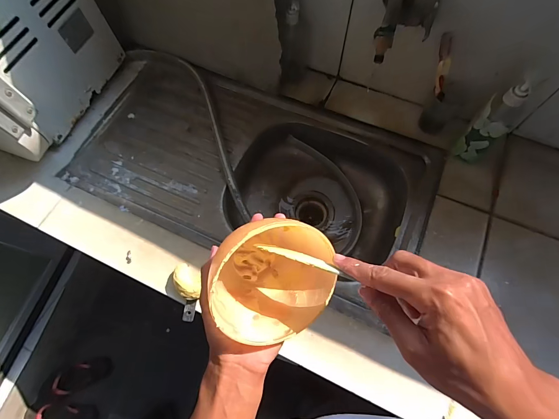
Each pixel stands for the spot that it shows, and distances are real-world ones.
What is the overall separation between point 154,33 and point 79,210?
436mm

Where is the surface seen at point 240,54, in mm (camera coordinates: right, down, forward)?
(-89, -358, 691)

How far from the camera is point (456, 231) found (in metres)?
0.580

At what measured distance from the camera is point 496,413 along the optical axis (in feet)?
0.630

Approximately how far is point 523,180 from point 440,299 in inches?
23.44

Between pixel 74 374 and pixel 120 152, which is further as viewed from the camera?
pixel 74 374

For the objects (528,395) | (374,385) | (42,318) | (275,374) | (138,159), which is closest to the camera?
(528,395)

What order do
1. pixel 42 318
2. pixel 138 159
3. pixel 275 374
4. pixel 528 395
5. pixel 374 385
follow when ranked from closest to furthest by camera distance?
1. pixel 528 395
2. pixel 374 385
3. pixel 138 159
4. pixel 275 374
5. pixel 42 318

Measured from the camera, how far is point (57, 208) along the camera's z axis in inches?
23.75

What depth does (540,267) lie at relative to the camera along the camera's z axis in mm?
549

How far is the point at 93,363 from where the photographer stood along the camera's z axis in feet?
4.096

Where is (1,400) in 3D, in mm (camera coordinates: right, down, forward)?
(-1027, 705, 1107)

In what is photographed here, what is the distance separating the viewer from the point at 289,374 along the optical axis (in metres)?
0.747

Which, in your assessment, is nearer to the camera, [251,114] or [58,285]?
[251,114]

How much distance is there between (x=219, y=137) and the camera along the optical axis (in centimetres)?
65.0

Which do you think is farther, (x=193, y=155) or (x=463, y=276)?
(x=193, y=155)

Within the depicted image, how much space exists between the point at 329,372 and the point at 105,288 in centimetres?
121.4

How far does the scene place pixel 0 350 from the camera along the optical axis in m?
1.086

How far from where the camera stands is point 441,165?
24.89 inches

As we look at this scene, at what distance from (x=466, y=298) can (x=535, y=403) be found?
74 mm

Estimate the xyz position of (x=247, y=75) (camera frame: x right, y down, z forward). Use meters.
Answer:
(-0.077, -0.319, 0.715)

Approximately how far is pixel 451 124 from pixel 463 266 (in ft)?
0.972

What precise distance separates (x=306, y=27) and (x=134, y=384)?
1.455 meters
